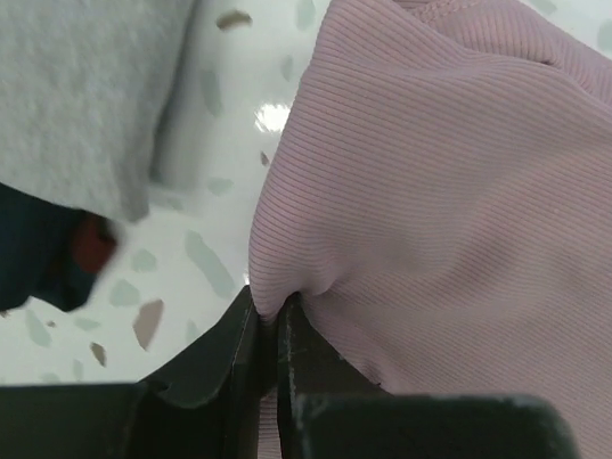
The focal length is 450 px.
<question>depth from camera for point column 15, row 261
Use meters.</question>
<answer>It's about 0.180 m away.</answer>
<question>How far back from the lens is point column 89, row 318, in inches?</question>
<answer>Roughly 8.5 in.</answer>
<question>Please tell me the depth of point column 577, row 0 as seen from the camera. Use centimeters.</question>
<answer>It's roughly 13.4 cm from the lens.</answer>
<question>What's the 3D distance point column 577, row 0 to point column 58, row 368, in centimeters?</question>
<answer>Roughly 27.1 cm.</answer>
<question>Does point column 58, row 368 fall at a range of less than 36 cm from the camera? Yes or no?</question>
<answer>yes</answer>
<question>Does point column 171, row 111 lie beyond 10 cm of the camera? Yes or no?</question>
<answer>yes</answer>
